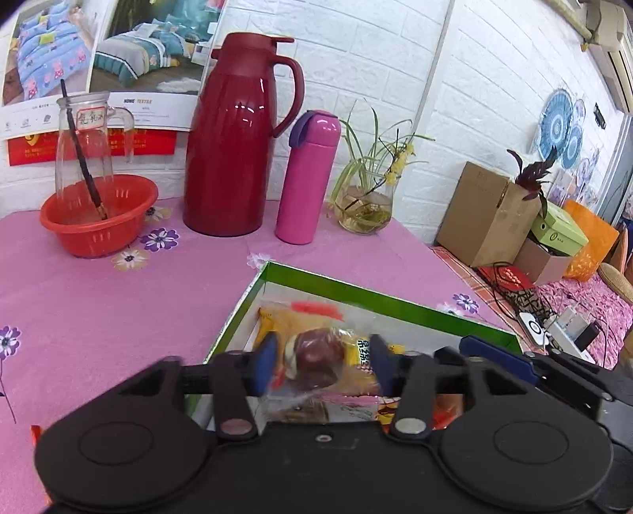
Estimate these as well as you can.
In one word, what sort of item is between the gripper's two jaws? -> Package
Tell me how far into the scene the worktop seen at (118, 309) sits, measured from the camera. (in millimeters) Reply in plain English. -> The worktop seen at (118, 309) appears at a camera distance of 253mm.
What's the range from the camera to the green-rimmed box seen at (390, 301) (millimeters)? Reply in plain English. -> In camera coordinates, the green-rimmed box seen at (390, 301) has a depth of 268mm.
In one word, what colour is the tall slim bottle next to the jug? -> Pink
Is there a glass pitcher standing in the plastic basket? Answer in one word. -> Yes
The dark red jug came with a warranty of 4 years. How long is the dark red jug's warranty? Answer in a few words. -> 4 years
